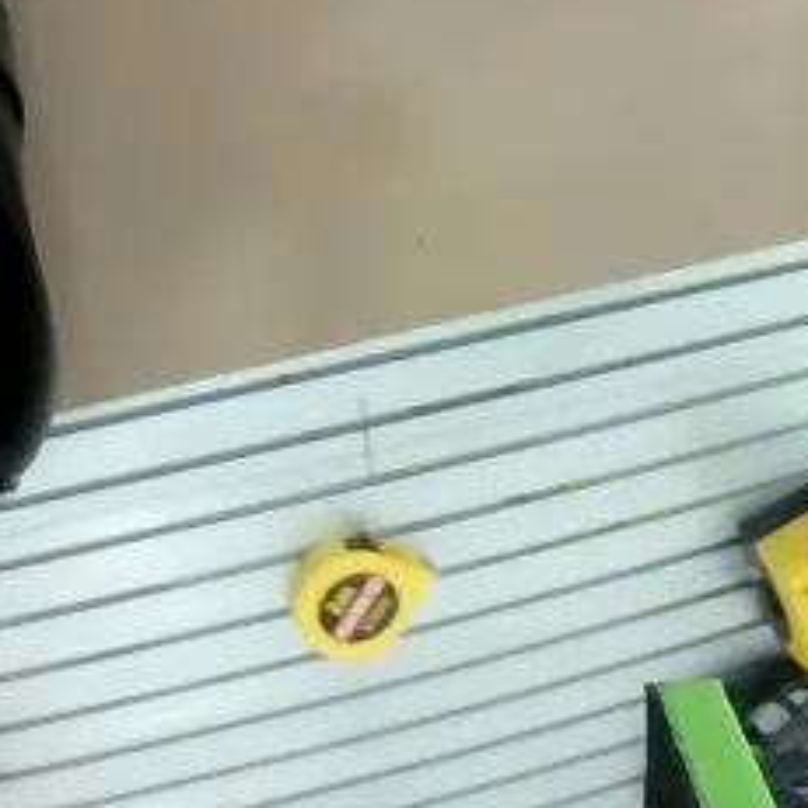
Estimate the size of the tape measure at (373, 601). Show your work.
Physical size ≈ 6.3 cm
Opposite edges: (292, 588), (420, 609)
Size in pixels = √((420 − 292)² + (609 − 588)²) = 130 px
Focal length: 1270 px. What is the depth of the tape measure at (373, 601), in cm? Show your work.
Depth = focal length × physical size / size in pixels = 1270 × 6.3 / 130 = 61.5 cm
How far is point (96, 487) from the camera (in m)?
0.562
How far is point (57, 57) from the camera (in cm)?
34.4
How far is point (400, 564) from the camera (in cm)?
58.2
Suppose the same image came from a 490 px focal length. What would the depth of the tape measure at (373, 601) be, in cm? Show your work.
Depth = focal length × physical size / size in pixels = 490 × 6.3 / 130 = 23.7 cm
